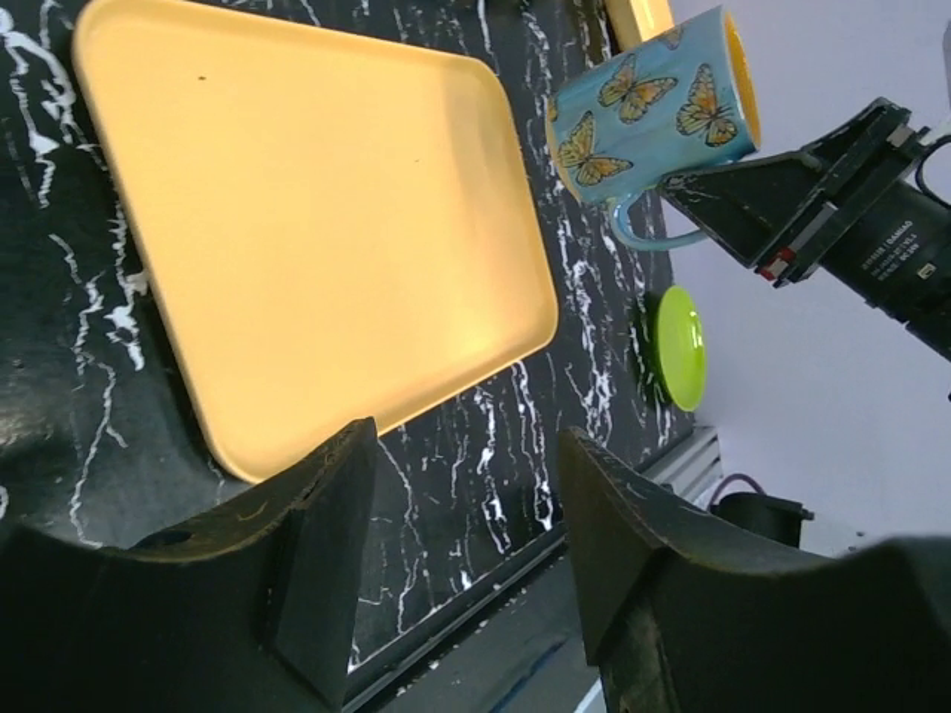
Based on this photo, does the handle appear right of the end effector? yes
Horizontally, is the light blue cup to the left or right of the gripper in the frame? right
